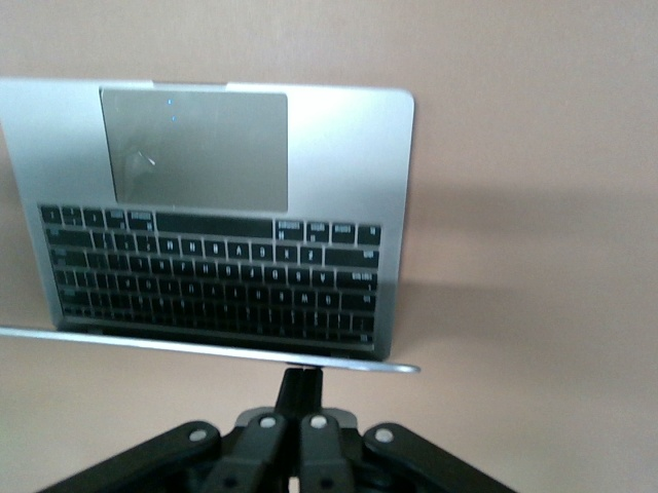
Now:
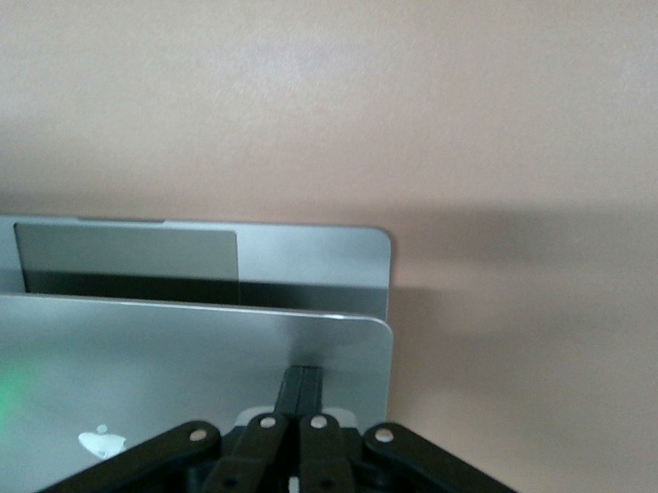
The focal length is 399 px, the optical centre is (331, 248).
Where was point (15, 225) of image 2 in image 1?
[101, 90]
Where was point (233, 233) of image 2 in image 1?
[285, 96]
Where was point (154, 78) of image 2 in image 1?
out of view
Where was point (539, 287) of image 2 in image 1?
[533, 148]
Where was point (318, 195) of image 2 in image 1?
[355, 66]
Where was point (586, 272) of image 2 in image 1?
[572, 136]
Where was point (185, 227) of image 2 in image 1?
[244, 92]
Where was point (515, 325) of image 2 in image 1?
[511, 182]
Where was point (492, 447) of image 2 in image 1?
[487, 288]
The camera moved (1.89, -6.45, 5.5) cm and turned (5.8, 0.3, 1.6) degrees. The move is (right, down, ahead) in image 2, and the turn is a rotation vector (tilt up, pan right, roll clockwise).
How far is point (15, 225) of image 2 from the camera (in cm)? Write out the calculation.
In image 1: (101, 90)
Lens distortion: small
Without the rotation = (101, 90) rotated by (-5.8, -0.3, -1.6) degrees = (102, 141)
Parallax in x = 102 - 15 = 87 px
Pixels from centre = 102 - 331 = -229 px
Depth = (focal length * move right - pixels from centre * move ahead) / parallax = (399 * 1.89 - (-229) * 5.5) / 87 = (754.11 - (-1259.5)) / 87 = 2013.61 / 87 = 23.1 cm
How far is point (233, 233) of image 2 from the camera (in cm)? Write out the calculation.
In image 1: (285, 96)
Lens distortion: small
Without the rotation = (285, 96) rotated by (-5.8, -0.3, -1.6) degrees = (281, 142)
Parallax in y = 142 - 233 = -91 px
Pixels from centre = 142 - 248 = -106 px
Depth = (focal length * move down - pixels from centre * move ahead) / parallax = (399 * (-6.45) - (-106) * 5.5) / (-91) = (-2573.55 - (-583)) / (-91) = -1990.55 / (-91) = 21.9 cm
